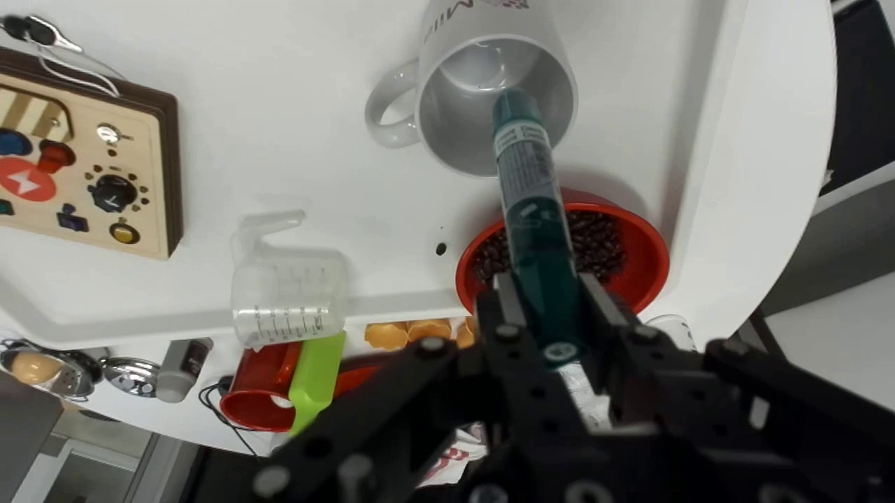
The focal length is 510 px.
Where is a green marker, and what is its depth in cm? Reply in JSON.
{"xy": [535, 216], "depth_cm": 17.0}
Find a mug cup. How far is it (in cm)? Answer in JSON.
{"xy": [455, 112], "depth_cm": 31.6}
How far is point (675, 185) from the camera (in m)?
0.401
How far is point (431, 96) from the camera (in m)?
0.297
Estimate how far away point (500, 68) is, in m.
0.315
